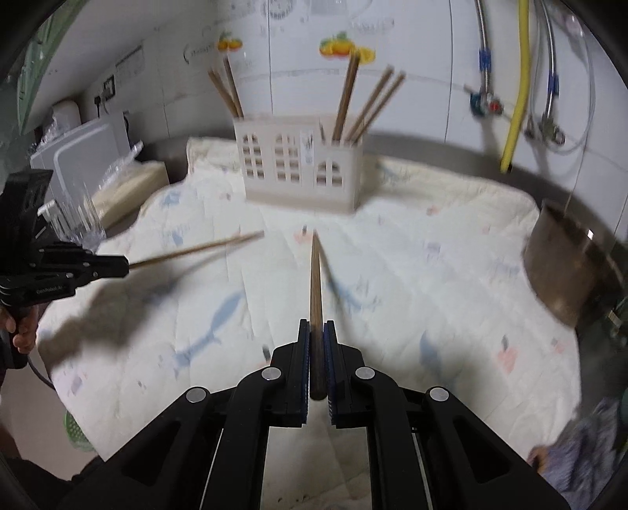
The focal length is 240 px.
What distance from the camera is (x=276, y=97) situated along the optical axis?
1.254ft

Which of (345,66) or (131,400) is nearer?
(131,400)

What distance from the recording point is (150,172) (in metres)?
0.462

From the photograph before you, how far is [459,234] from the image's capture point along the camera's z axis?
31.1 cm

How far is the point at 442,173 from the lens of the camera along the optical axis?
350 millimetres

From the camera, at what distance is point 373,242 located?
29.4 centimetres

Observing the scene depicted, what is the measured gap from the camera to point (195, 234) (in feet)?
1.058

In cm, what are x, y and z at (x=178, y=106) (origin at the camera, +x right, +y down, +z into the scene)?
(-33.7, -40.2, 43.7)

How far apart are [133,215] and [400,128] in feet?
1.872

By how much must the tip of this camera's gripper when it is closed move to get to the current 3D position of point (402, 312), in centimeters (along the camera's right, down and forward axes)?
(8.1, 0.5, 8.1)

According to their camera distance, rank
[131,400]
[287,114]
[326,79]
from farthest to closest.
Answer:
1. [287,114]
2. [326,79]
3. [131,400]

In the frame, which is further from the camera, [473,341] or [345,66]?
[345,66]

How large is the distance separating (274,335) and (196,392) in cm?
13.8

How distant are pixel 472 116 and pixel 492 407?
424mm

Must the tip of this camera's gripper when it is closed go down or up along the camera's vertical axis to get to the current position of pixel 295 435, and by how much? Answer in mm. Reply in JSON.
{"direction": "down", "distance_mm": 76}

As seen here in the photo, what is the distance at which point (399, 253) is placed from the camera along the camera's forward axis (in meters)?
0.278

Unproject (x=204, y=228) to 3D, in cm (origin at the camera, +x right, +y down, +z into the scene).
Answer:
(-16.3, -5.8, 33.4)

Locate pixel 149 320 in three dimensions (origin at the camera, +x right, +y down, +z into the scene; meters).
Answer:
(-0.169, 0.056, 0.204)

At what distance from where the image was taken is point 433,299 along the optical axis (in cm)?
22.0

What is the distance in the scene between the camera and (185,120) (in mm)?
461

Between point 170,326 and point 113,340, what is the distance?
0.076m

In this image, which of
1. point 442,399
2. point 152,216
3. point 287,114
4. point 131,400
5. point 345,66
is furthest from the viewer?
point 287,114

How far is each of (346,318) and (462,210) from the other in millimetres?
300

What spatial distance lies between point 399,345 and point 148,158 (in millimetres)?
768

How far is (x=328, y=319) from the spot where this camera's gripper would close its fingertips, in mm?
81

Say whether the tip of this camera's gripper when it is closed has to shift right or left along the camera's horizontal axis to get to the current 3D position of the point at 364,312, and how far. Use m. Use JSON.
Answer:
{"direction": "right", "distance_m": 0.045}

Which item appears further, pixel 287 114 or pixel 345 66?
pixel 287 114
